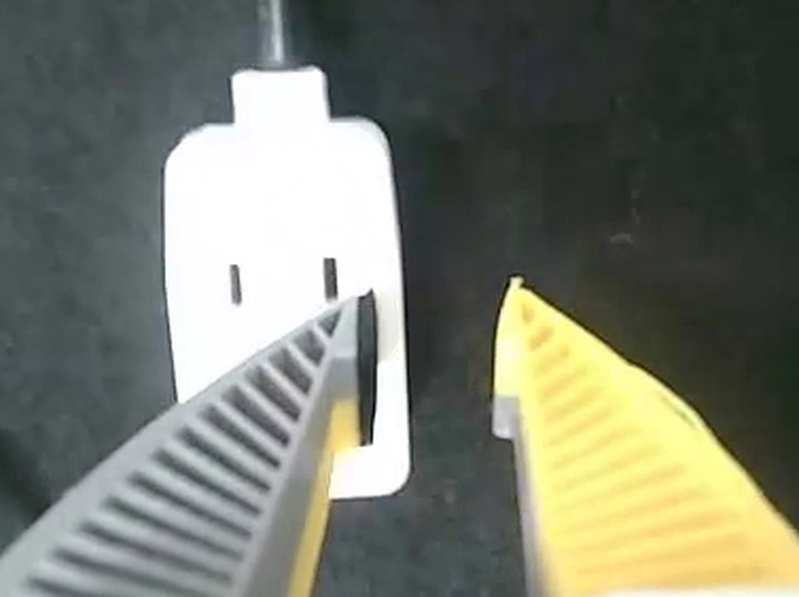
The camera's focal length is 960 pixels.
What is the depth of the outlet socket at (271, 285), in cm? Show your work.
True span ≈ 3.0 cm
Opposite edges: (167, 291), (402, 278)
Apparent span = √((402 − 167)² + (291 − 278)²) = 235 px
Depth = focal length × true span ÷ apparent span = 960 × 3.0 ÷ 235 = 12.3 cm
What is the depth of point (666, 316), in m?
0.134
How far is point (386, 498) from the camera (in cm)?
14.2
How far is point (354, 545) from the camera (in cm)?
14.4
